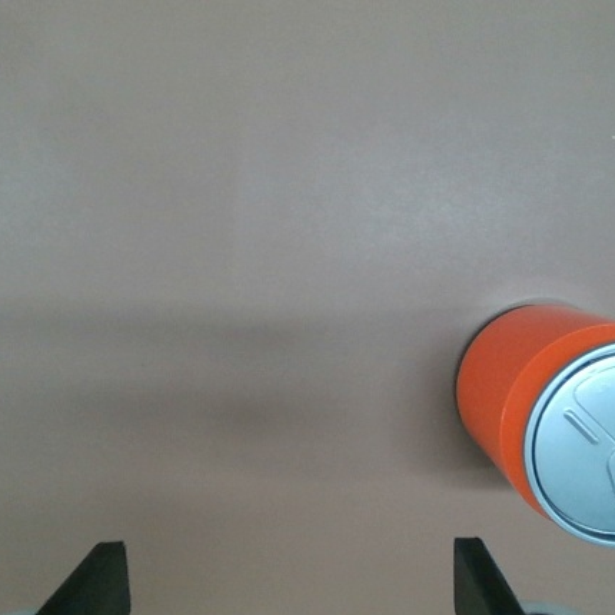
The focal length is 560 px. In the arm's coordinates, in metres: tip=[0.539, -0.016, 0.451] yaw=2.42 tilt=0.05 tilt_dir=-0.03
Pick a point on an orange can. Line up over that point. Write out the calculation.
Orange can: at (608, 425)
Where the gripper would land: (331, 338)
Gap right in the image ≈ 0.218 m
Gap up in the image ≈ -0.042 m
Image right, in the arm's axes = (cos(yaw), sin(yaw)) = (cos(2.42), sin(2.42)) = (-0.751, 0.661)
Image up, in the arm's axes = (-sin(yaw), cos(yaw)) = (-0.661, -0.751)
Move = gap right × image right + gap up × image up = 0.218 × (-0.751, 0.661) + (-0.042) × (-0.661, -0.751) = (-0.136, 0.176) m
New position = tip + move = (0.539, -0.016) + (-0.136, 0.176) = (0.403, 0.160) m
Length of the move = √((-0.136)² + 0.176²) = 0.222 m
Lined up before moving (within 0.02 m)? 0.222 ≥ 0.02, so no
